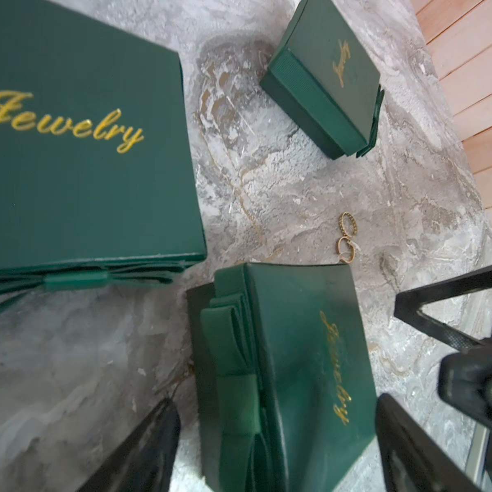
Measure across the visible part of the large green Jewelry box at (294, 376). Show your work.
Real size ≈ 8.4 cm
Endpoints: (197, 385), (371, 370)
Apparent size = √((371 − 197)² + (385 − 370)²) = 175 px
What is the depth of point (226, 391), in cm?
9.0
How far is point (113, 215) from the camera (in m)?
0.087
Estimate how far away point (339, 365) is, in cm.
11.9
